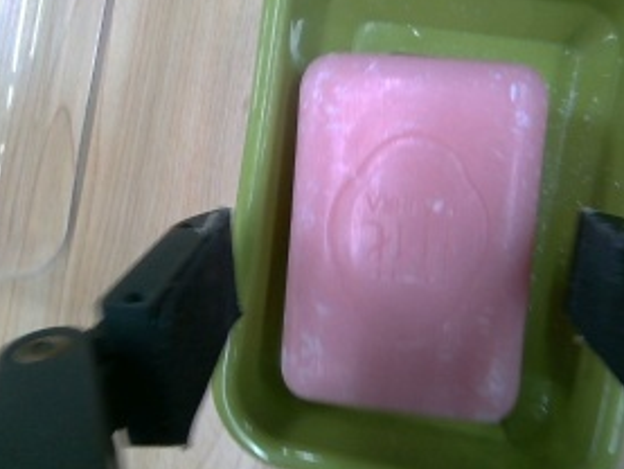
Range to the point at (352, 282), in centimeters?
~10.9 cm.
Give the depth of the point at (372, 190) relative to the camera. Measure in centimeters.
~10.6 cm.
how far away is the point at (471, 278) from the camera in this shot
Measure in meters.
~0.103 m.
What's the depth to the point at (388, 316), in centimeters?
~10.8 cm.
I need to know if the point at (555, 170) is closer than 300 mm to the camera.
Yes.
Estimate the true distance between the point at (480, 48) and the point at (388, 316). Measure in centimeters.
~7.8 cm.
